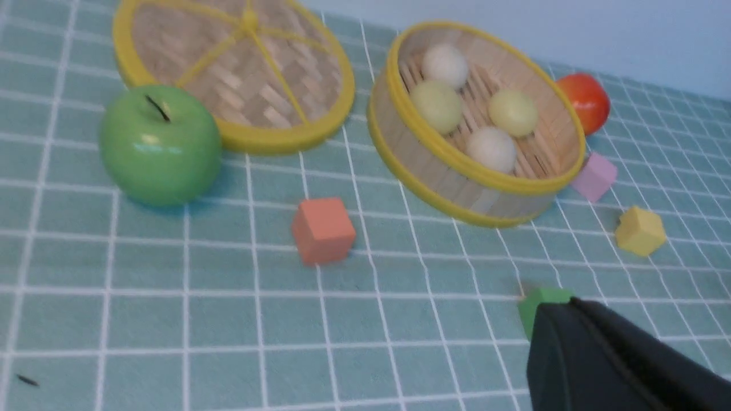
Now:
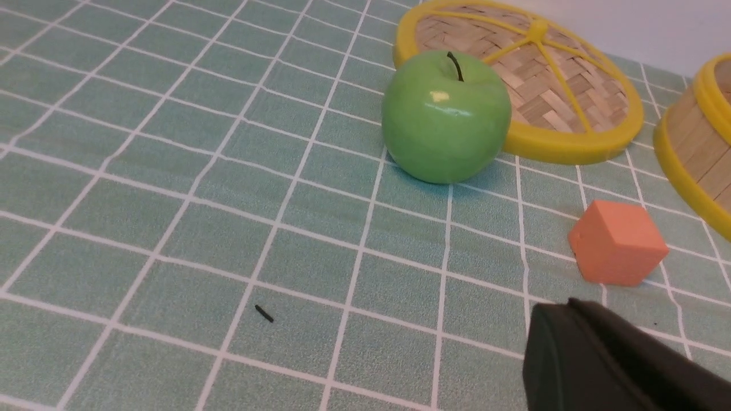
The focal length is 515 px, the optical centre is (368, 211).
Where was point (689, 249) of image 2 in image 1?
[387, 209]
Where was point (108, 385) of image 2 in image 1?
out of view
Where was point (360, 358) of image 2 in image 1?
[118, 395]
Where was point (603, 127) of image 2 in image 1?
[317, 113]
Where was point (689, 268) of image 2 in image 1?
[386, 225]
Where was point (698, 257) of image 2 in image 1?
[393, 214]
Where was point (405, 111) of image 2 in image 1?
[122, 161]
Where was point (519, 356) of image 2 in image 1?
[252, 346]
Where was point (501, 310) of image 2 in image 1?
[236, 312]
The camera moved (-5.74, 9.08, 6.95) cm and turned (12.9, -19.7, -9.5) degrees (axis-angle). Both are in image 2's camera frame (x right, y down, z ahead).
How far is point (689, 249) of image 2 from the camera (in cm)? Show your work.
Same point in image 1: (387, 209)
Lens distortion: small
Corrected for the turn = (387, 209) rotated by (-12.9, 19.7, 9.5) degrees = (567, 351)
Shift in x = 567 - 689 = -122 px
Pixels from centre = 567 - 368 = 199 px
Depth = (focal length × move right - pixels from centre × move ahead) / shift = (515 × (-5.74) - 199 × 6.95) / (-122) = (-2956.1 - 1383.05) / (-122) = -4339.15 / (-122) = 35.6 cm
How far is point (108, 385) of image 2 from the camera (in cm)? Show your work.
Same point in image 1: out of view, so can't triangulate
Estimated depth ≈ 20.0 cm
